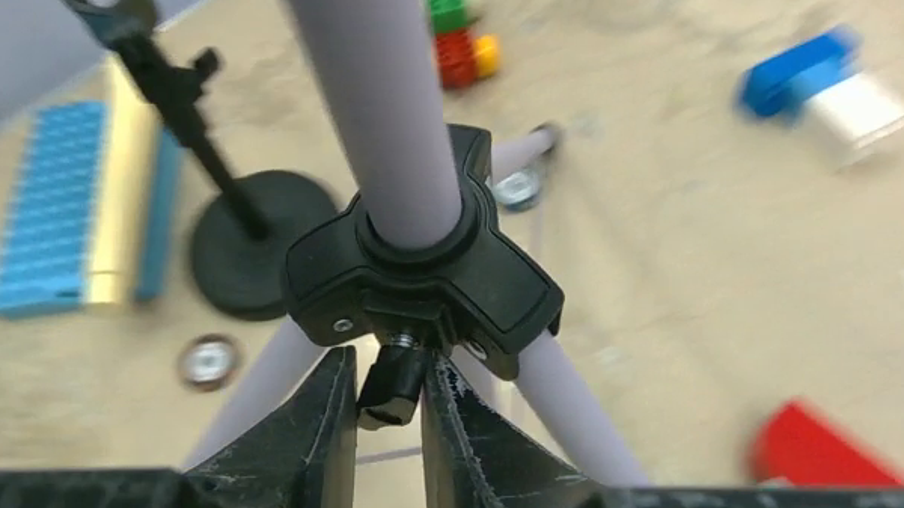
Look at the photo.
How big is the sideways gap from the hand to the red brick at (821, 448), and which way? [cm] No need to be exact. Estimate: 20 cm to the right.
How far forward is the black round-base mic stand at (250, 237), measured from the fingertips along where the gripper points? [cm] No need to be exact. Close to 24 cm.
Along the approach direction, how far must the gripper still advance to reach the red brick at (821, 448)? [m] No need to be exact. About 0.07 m along the axis.
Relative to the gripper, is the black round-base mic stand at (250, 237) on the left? Yes
